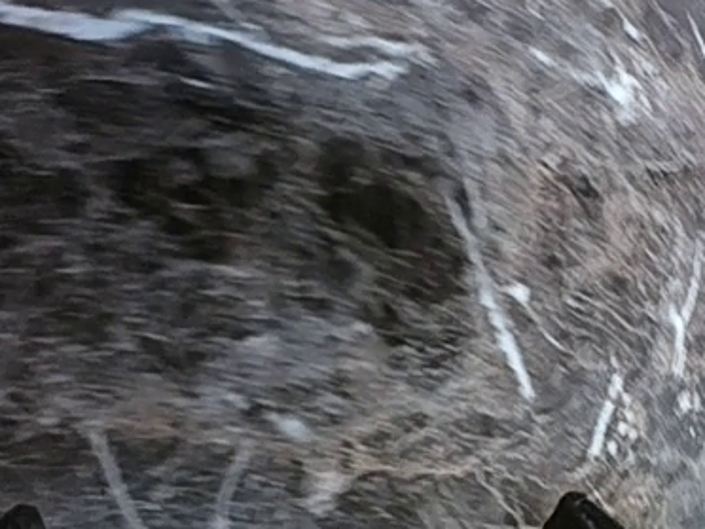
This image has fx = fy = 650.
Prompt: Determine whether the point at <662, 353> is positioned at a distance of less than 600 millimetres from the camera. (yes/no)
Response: yes

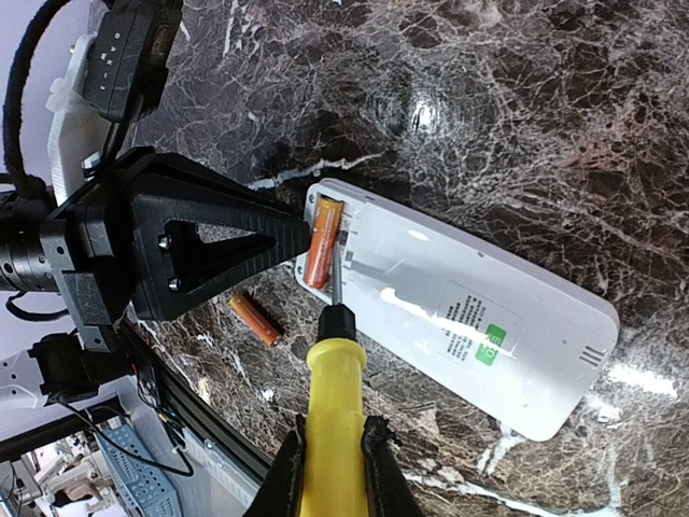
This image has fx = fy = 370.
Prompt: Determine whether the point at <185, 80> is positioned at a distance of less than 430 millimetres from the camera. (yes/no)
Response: yes

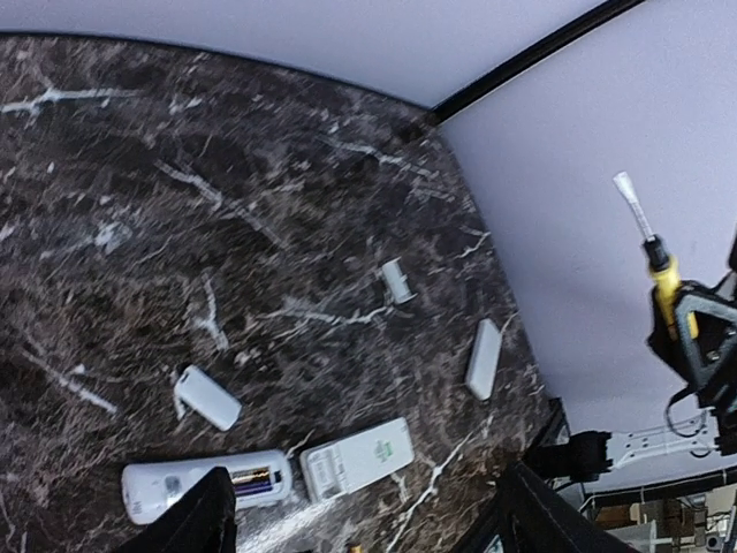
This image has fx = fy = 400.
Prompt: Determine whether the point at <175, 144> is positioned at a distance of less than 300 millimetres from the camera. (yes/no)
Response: no

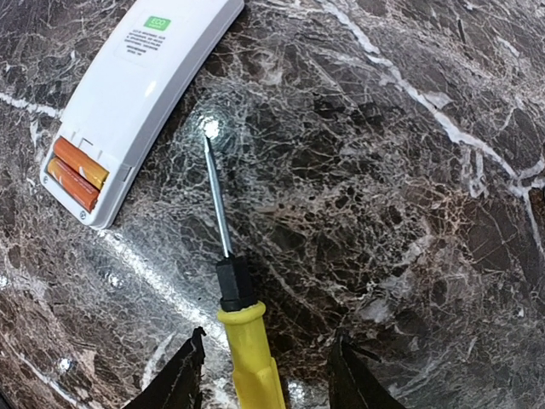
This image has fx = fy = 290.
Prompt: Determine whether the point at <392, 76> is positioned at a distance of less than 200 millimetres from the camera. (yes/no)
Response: yes

